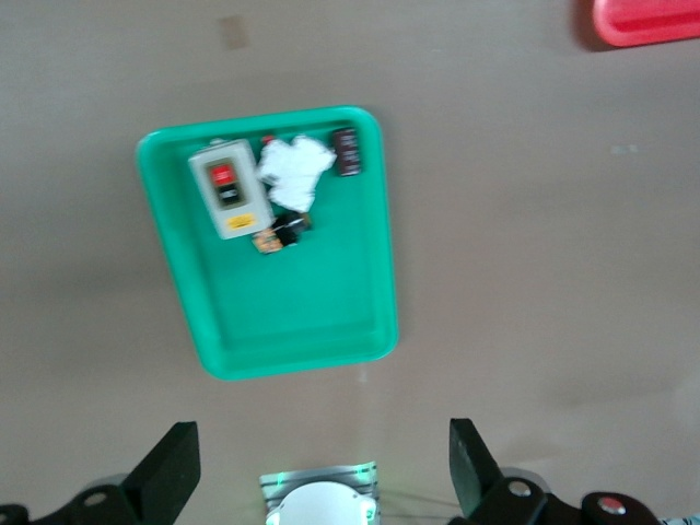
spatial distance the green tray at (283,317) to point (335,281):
88 mm
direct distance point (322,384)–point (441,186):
333 mm
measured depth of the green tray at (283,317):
577 mm
